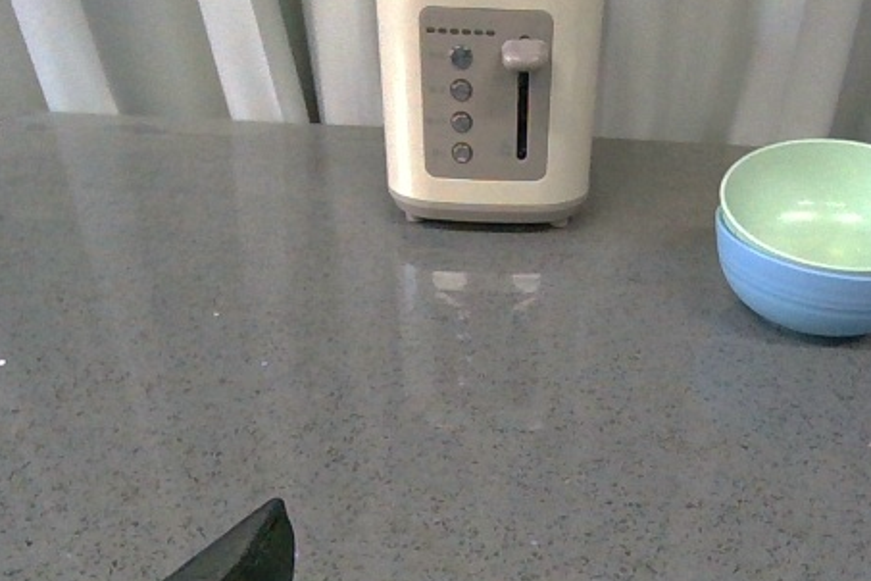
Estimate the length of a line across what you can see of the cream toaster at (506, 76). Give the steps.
Actual size ~ 14.1 cm
Edges: (380, 71), (594, 80)
Apparent size = sqrt((594 - 380)**2 + (80 - 71)**2) = 214 px
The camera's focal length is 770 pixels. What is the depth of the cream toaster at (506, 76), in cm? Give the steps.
Depth = focal length * actual size / apparent size = 770 * 14.1 / 214 = 50.7 cm
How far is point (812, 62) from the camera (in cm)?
72.5
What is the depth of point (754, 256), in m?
0.42
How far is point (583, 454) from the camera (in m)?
0.36
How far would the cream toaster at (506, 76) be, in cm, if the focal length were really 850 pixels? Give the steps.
Depth = focal length * actual size / apparent size = 850 * 14.1 / 214 = 56.0 cm
